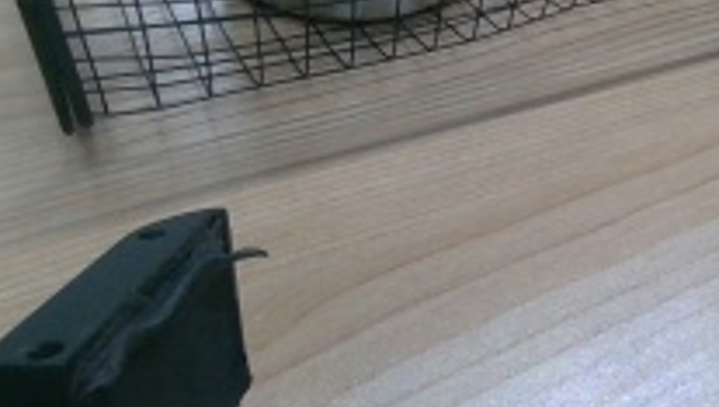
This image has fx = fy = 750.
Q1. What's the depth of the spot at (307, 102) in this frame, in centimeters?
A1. From the lens, the spot at (307, 102) is about 22 cm away.

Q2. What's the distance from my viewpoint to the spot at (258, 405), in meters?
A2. Looking through the camera, the spot at (258, 405) is about 0.15 m away.

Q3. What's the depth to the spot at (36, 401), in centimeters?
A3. Seen from the camera, the spot at (36, 401) lies at a depth of 7 cm.

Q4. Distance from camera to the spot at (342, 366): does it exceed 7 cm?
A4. yes

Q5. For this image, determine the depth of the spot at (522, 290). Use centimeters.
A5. The spot at (522, 290) sits 17 cm from the camera.

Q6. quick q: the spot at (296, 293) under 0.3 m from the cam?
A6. yes

